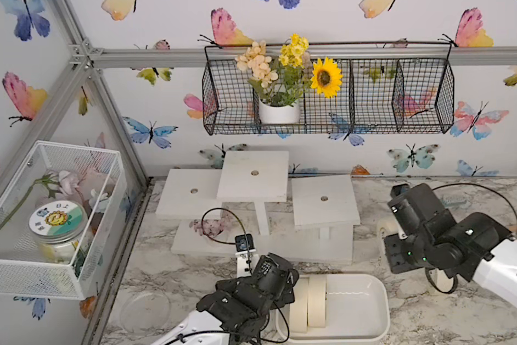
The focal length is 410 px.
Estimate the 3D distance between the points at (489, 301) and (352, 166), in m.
0.541
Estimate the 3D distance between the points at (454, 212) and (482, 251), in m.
0.667
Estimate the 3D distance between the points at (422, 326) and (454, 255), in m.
0.461
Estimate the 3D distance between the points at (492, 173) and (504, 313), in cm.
48.1
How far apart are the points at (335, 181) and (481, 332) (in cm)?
48.4
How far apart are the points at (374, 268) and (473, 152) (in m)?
0.460
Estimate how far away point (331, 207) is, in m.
0.953
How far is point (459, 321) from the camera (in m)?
0.953
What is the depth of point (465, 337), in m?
0.928
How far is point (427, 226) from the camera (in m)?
0.580
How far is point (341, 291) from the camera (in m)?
0.992
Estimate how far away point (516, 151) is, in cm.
120.2
